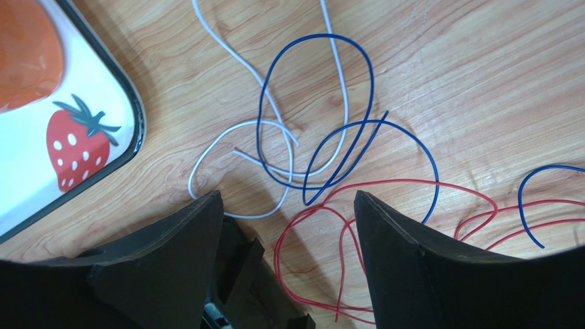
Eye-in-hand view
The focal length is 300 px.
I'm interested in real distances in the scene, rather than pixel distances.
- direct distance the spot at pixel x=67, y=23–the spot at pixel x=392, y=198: 24.8 cm
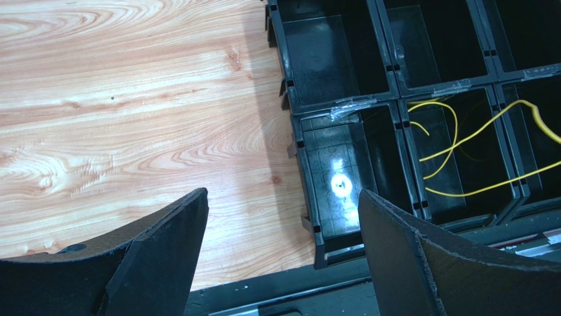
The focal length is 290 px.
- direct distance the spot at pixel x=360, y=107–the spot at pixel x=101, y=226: 34.0 cm
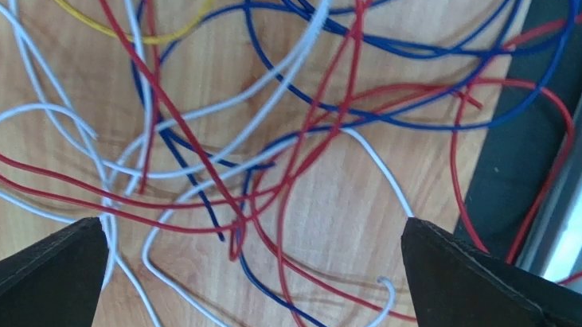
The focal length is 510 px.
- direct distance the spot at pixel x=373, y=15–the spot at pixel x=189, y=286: 12.5 cm
